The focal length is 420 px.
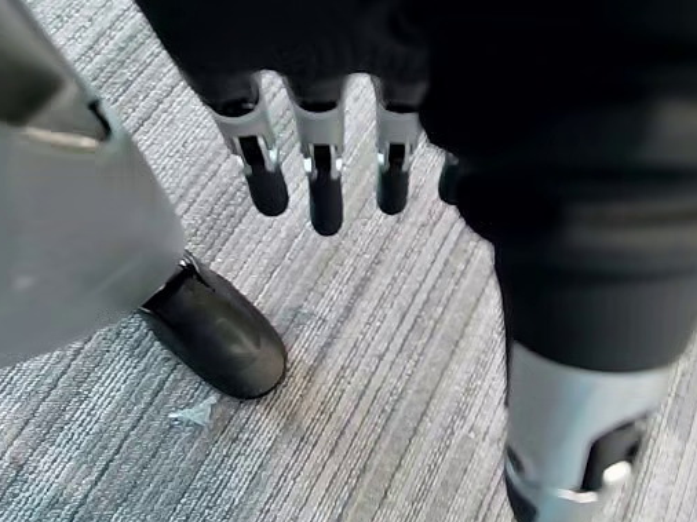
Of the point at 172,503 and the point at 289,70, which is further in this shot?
the point at 172,503

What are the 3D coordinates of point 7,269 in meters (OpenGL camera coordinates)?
(-0.069, -0.002, -0.089)

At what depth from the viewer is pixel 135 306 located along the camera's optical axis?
0.664ft

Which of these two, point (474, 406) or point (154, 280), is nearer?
point (154, 280)

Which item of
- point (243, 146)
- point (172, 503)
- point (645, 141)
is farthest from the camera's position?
point (172, 503)

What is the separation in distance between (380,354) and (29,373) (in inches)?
10.73

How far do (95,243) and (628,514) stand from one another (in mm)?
496

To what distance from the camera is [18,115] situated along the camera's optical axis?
0.279 feet

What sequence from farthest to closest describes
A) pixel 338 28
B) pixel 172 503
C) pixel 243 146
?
pixel 172 503, pixel 243 146, pixel 338 28

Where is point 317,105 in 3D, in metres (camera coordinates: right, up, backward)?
(-0.009, 0.045, -0.128)

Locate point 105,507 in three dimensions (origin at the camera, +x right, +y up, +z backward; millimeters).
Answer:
(-179, -183, -304)

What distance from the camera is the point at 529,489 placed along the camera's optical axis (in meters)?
0.072

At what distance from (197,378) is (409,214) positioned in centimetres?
24.2

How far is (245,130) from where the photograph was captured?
14.1 cm

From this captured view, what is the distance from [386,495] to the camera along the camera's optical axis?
33.1 cm

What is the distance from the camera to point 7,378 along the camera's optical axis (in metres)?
0.320

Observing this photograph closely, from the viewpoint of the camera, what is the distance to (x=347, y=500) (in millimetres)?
325

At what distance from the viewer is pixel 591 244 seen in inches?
1.89

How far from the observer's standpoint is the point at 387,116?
137mm

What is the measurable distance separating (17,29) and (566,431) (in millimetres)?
121

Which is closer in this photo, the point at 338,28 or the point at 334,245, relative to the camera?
the point at 338,28

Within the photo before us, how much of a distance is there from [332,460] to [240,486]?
7.4cm
